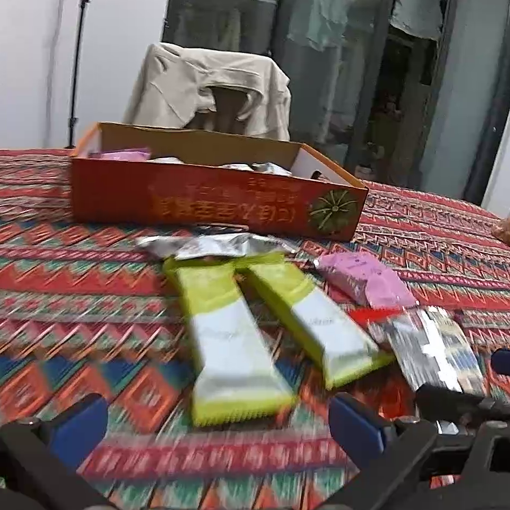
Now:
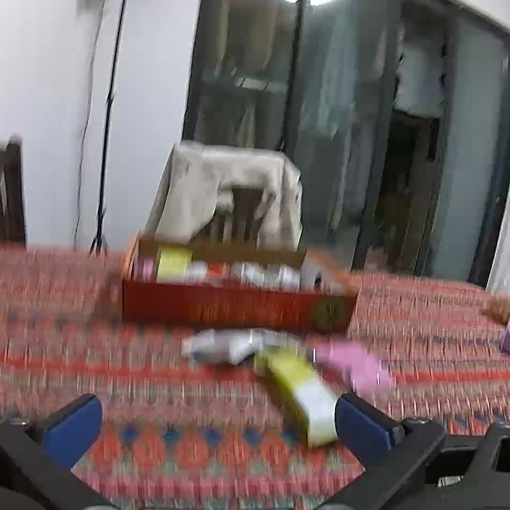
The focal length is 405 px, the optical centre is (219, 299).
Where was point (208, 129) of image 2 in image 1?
[189, 37]
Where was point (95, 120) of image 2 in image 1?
[66, 27]
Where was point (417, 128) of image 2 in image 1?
[411, 53]
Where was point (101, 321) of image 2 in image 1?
[46, 222]
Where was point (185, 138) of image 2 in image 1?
[164, 42]
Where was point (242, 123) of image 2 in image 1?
[226, 32]
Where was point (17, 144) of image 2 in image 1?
out of view
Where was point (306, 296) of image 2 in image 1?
[304, 187]
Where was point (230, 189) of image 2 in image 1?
[212, 88]
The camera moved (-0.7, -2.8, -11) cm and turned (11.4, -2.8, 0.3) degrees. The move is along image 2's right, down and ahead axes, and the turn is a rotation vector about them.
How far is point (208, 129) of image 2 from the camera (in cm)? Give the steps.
In image 1: (189, 37)
Lens distortion: too large to triangulate
Depth: about 207.2 cm
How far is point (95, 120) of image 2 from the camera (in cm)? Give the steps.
In image 1: (66, 27)
Lens distortion: too large to triangulate
Depth: about 164.0 cm
